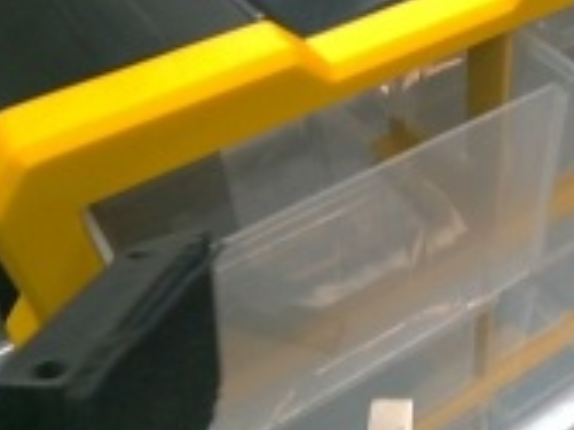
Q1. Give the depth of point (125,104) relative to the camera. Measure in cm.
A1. 15.3 centimetres

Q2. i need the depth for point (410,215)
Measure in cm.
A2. 18.1 centimetres

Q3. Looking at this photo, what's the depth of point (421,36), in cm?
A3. 17.5 centimetres

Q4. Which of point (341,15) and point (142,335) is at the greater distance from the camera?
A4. Point (341,15)

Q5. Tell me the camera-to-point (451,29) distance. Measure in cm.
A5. 17.7 centimetres

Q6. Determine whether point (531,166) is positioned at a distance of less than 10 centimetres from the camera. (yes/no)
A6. No

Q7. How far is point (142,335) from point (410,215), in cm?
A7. 11.1 centimetres

